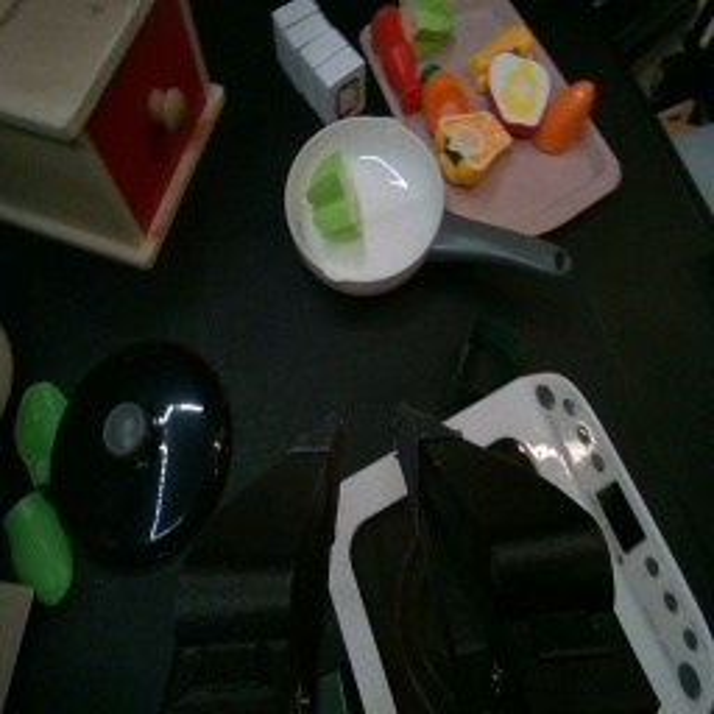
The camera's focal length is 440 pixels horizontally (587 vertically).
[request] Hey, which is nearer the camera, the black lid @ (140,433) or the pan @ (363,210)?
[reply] The black lid.
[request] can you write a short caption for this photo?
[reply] a robot gripper hovers over a toy kitchen set on a dark table.
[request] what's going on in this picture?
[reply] a black gripper reaches over a dark table set with toy kitchen things, including play food on a tray, a small white pan, a lid, a toy stove and a wooden box with a red front.
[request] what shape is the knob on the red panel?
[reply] rounded, like a little ball
